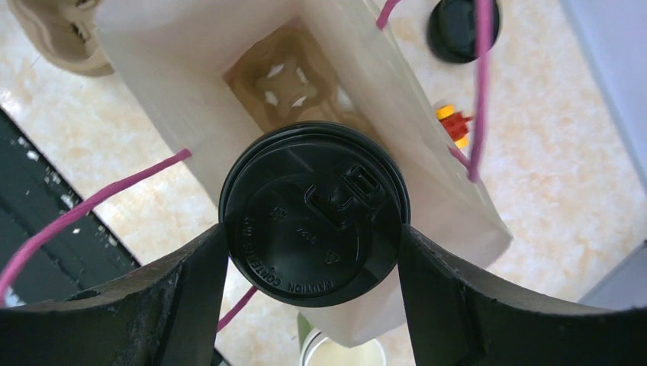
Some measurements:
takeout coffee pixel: (314, 214)
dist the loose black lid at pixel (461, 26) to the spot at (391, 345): 46.0 cm.
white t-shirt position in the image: Not in this picture.
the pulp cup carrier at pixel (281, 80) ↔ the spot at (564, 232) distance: 52.1 cm.
